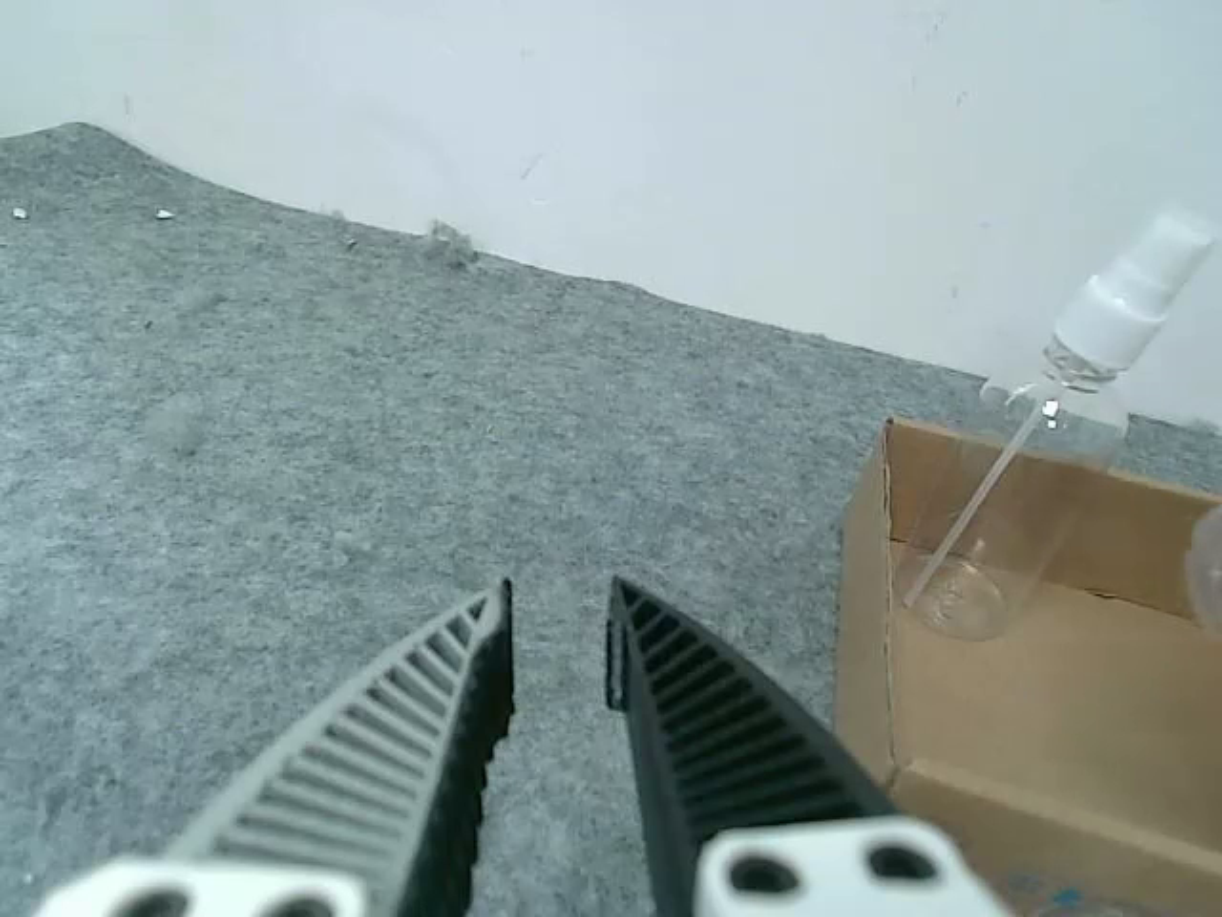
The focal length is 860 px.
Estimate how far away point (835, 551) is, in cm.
32.6
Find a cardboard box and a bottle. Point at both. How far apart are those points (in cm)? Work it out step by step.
Cardboard box: at (1058, 744), depth ≈ 26.8 cm
Bottle: at (1003, 505), depth ≈ 27.8 cm
Offset in the image plane ≈ 7.5 cm
Depth offset = 27.8 - 26.8 = 1.0 cm
Total distance = sqrt(offset in the image plane^2 + depth offset^2) = sqrt(7.5^2 + 1.0^2) = 7.6 cm
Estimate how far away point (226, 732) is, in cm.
23.0
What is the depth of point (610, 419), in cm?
37.3
